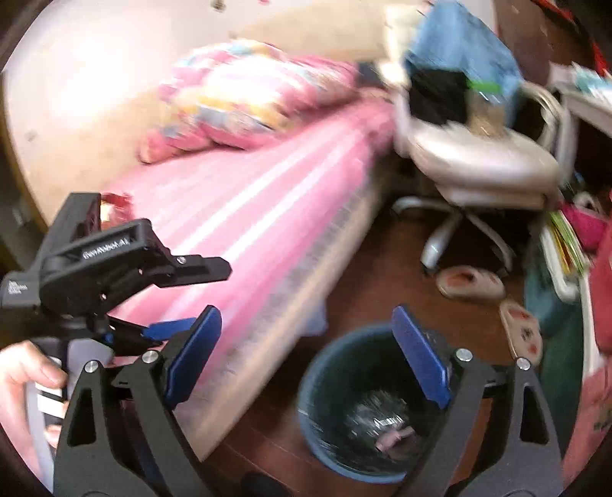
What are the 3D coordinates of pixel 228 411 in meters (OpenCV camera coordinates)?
(-0.156, 0.334, 0.368)

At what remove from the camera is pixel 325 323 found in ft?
2.38

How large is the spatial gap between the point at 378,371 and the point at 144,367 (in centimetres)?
49.7

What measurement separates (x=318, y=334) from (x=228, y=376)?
0.39 m

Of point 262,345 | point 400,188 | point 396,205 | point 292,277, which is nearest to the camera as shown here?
point 262,345

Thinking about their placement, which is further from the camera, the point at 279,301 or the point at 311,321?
the point at 311,321

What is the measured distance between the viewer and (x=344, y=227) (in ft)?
2.14

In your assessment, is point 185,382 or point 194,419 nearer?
point 185,382

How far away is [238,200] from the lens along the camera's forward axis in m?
0.43

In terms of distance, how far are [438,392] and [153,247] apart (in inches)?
5.58

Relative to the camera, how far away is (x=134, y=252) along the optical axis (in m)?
0.10

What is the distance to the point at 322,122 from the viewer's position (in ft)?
2.49

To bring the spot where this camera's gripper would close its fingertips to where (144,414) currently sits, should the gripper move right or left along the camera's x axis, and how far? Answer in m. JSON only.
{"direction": "left", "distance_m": 0.047}

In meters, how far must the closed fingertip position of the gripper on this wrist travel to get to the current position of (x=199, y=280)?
0.07

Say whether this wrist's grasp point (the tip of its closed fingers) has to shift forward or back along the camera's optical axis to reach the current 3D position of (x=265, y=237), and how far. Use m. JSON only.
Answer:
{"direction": "forward", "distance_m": 0.290}

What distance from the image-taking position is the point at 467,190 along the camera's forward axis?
1.601ft

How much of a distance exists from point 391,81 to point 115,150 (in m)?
1.98

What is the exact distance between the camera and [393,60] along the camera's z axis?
2.334 ft

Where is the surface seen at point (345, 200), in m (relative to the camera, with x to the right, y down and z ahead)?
(0.108, -0.124, 0.633)

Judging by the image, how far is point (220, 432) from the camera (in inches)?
13.90

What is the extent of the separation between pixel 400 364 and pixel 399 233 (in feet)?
2.20

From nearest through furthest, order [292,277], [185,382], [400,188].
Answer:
[185,382]
[292,277]
[400,188]

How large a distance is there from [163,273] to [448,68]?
3.574 ft

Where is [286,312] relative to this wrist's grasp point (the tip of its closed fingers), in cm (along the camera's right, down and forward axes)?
(-4.4, 10.8, 36.1)

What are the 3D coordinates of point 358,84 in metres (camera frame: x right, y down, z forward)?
(0.287, -0.884, 1.049)

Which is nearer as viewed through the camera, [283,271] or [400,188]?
[283,271]

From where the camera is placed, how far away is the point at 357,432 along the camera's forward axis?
1.388ft
